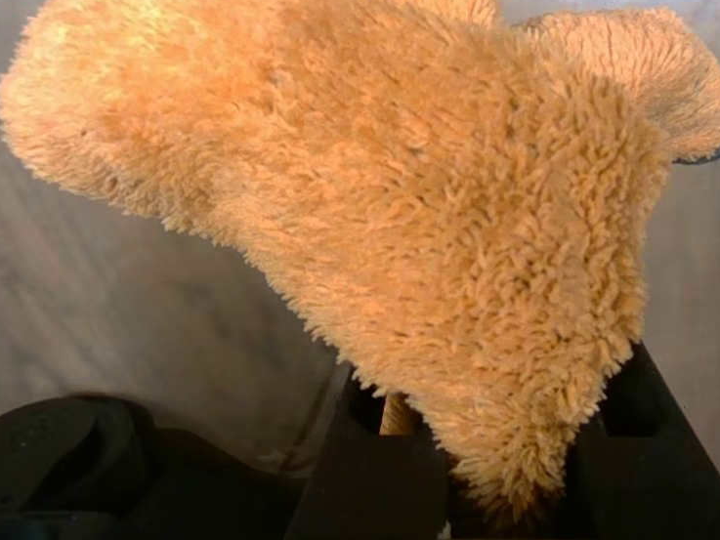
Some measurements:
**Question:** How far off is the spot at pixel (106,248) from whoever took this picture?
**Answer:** 47.8cm

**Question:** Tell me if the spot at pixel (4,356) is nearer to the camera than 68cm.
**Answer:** yep

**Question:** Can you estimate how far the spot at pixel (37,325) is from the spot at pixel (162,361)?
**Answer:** 9.5cm

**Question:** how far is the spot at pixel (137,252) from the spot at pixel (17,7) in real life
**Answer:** 17.1cm

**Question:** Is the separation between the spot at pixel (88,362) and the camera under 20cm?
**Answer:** nope

